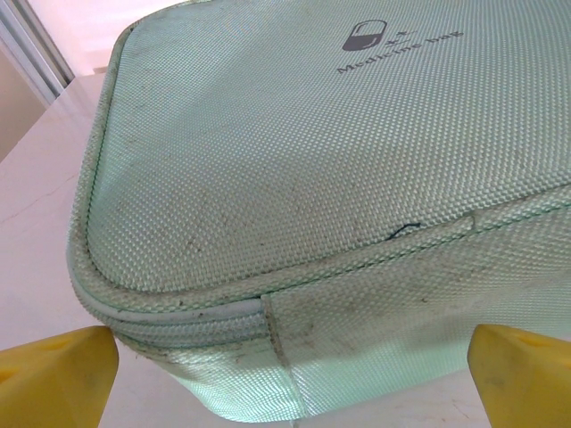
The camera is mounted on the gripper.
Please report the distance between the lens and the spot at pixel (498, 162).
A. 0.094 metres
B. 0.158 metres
A. 0.094 metres
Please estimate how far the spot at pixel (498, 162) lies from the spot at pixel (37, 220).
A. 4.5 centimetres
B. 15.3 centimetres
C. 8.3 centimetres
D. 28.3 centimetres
D. 28.3 centimetres
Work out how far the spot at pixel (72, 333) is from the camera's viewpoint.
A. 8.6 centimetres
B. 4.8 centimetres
A. 8.6 centimetres
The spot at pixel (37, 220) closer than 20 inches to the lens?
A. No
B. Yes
B. Yes
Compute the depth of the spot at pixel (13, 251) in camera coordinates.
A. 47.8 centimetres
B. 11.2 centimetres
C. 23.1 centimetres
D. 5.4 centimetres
C. 23.1 centimetres
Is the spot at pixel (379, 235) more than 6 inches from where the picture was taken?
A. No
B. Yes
A. No
